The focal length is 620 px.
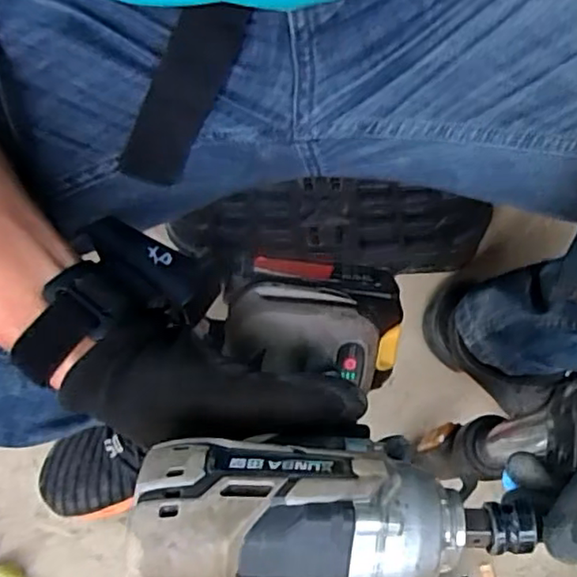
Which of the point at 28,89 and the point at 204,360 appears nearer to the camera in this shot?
the point at 204,360

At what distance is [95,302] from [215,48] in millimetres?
142

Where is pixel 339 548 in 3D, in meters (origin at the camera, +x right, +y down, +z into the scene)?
(0.019, 0.095, 0.218)

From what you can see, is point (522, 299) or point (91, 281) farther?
point (522, 299)

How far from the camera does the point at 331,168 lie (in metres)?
0.41

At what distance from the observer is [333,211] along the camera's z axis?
21.97 inches

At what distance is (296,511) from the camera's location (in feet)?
0.73

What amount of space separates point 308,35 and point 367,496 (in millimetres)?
224

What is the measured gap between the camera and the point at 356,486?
229mm

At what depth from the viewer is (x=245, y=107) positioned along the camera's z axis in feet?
1.21

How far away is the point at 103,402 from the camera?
0.949 ft

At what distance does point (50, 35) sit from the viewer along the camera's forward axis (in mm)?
351

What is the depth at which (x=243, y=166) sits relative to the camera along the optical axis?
1.343ft

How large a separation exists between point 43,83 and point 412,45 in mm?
198

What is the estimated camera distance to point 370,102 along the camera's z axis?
0.36m

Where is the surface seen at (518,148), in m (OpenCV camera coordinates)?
(0.130, -0.078, 0.347)

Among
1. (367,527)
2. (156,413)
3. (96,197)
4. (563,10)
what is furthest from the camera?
(96,197)

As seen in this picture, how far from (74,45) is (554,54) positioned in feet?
0.81

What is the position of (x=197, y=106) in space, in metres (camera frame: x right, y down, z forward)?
(-0.048, -0.099, 0.367)

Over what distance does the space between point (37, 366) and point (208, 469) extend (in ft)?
0.35

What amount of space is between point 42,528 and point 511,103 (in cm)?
58.4

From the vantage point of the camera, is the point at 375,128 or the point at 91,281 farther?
the point at 375,128

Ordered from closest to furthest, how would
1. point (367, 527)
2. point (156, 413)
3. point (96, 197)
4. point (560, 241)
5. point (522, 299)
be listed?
point (367, 527) → point (156, 413) → point (96, 197) → point (522, 299) → point (560, 241)
